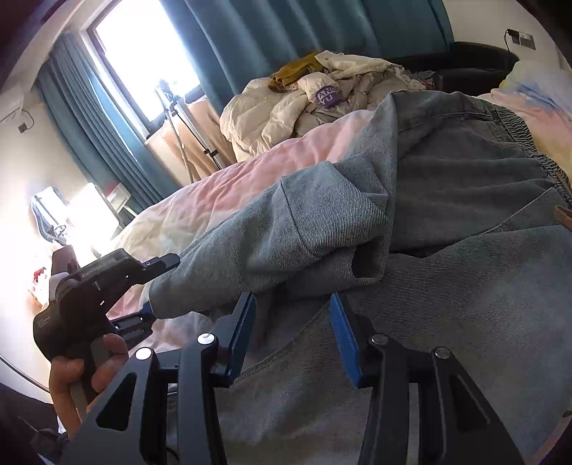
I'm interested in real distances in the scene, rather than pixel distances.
1. Compute the norm of the vector from the spot at (241, 309) to the spot at (425, 197).
Straight line: 19.9 centimeters.
2. What's the additional depth of the spot at (218, 115) compared with the spot at (386, 262)?
99.1 centimeters farther.
3. Which one's further back, the spot at (425, 197) or the spot at (241, 309)?
the spot at (425, 197)
4. Checking: how far is the spot at (123, 182) from my camera right now?
That's 134.2 centimeters.
